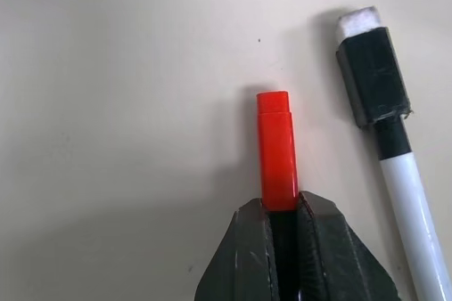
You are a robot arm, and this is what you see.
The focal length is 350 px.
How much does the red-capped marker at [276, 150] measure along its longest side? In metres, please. 0.034 m.
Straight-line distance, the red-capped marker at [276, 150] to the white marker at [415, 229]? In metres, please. 0.045 m.
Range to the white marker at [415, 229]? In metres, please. 0.098 m.
